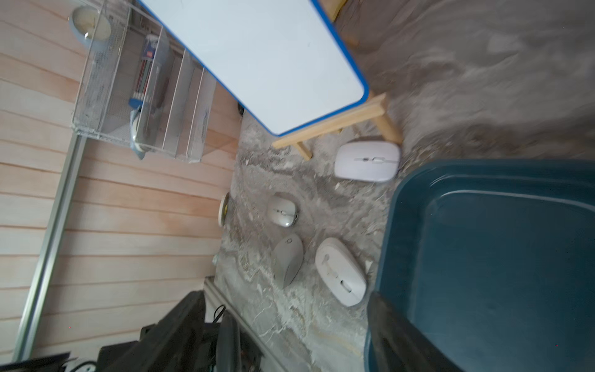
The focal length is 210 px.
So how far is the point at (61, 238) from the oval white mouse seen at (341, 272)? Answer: Approx. 0.735 meters
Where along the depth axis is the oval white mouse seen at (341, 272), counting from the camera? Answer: Approx. 0.315 meters
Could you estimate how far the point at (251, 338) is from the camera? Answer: Approx. 0.494 meters
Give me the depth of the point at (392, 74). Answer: Approx. 0.335 meters
